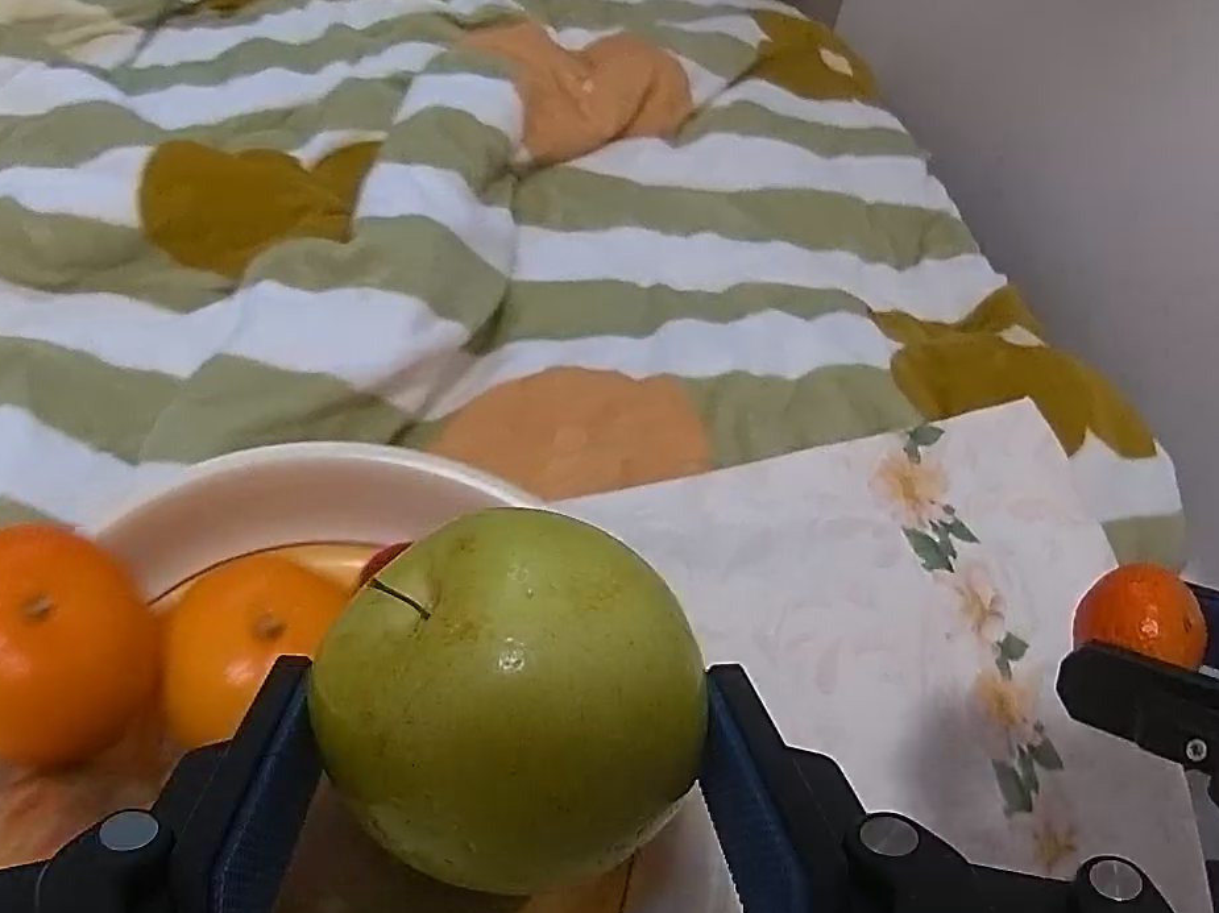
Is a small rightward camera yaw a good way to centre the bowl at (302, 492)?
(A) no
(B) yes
(A) no
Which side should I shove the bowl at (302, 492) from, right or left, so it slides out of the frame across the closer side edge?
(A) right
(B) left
(A) right
